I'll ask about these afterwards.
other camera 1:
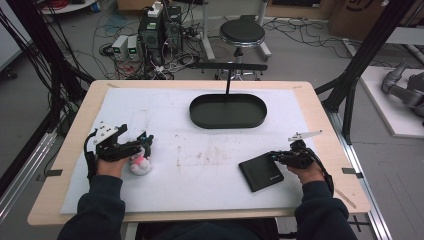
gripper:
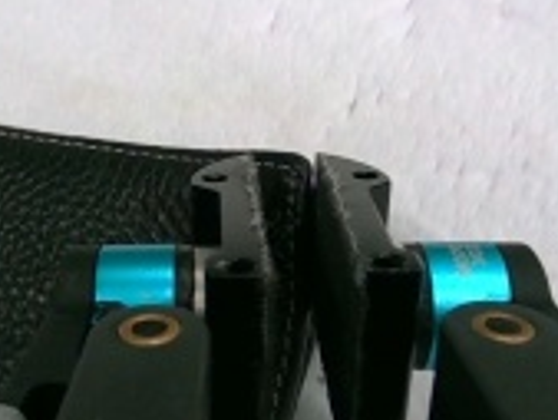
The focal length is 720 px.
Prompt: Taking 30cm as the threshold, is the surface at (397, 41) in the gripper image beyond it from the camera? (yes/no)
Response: No

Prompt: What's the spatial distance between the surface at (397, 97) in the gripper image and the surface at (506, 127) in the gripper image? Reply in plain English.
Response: The 3D distance between the surface at (397, 97) in the gripper image and the surface at (506, 127) in the gripper image comes to 2.1cm.

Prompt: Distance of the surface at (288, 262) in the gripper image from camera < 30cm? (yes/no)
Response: Yes

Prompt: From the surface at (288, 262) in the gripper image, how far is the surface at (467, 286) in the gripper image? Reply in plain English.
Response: Measured in 3D, the distance from the surface at (288, 262) in the gripper image to the surface at (467, 286) in the gripper image is 3.3cm.

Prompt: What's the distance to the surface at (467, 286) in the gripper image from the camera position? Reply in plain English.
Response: The depth of the surface at (467, 286) in the gripper image is 8.6cm.

